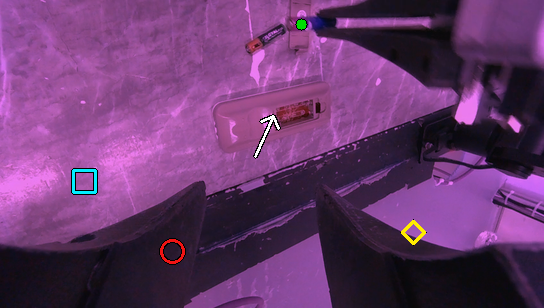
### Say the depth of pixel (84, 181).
0.230 m

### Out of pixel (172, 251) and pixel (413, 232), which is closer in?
Pixel (172, 251)

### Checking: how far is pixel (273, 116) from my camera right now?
0.272 m

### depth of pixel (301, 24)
0.201 m

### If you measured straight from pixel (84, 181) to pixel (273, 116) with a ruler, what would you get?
0.174 m

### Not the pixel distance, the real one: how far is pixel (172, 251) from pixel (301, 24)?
0.175 m

